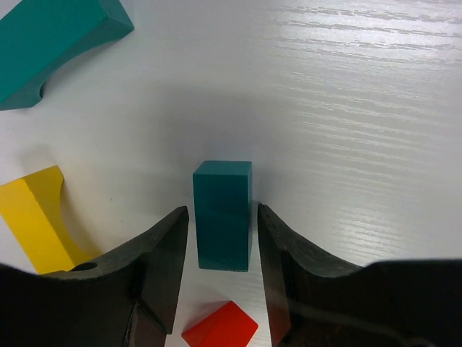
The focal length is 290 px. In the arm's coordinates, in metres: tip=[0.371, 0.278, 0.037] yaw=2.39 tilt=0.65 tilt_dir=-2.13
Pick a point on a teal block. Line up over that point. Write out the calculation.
Teal block: pixel (221, 183)
Where the gripper would land: (222, 212)
Error right in the image ≈ 0.003 m
Error up in the image ≈ 0.020 m
Image right, in the arm's axes = (cos(yaw), sin(yaw)) = (cos(2.39), sin(2.39)) = (-0.731, 0.683)
Image up, in the arm's axes = (-sin(yaw), cos(yaw)) = (-0.683, -0.731)
Move = error right × image right + error up × image up = 0.003 × (-0.731, 0.683) + 0.020 × (-0.683, -0.731) = (-0.016, -0.013) m
Target = tip + move = (0.371, 0.278) + (-0.016, -0.013) = (0.355, 0.265) m
Distance to move = √((-0.016)² + (-0.013)²) = 0.021 m
Lined up already (within 0.02 m)? 0.021 ≥ 0.02, so no
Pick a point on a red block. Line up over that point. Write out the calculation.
Red block: pixel (228, 328)
Where the gripper would land: (222, 212)
Error right in the image ≈ 0.000 m
Error up in the image ≈ -0.075 m
Image right, in the arm's axes = (cos(yaw), sin(yaw)) = (cos(2.39), sin(2.39)) = (-0.731, 0.683)
Image up, in the arm's axes = (-sin(yaw), cos(yaw)) = (-0.683, -0.731)
Move = error right × image right + error up × image up = 0.000 × (-0.731, 0.683) + (-0.075) × (-0.683, -0.731) = (0.051, 0.055) m
Target = tip + move = (0.371, 0.278) + (0.051, 0.055) = (0.422, 0.333) m
Distance to move = √(0.051² + 0.055²) = 0.075 m
Lined up already (within 0.02 m)? 0.075 ≥ 0.02, so no
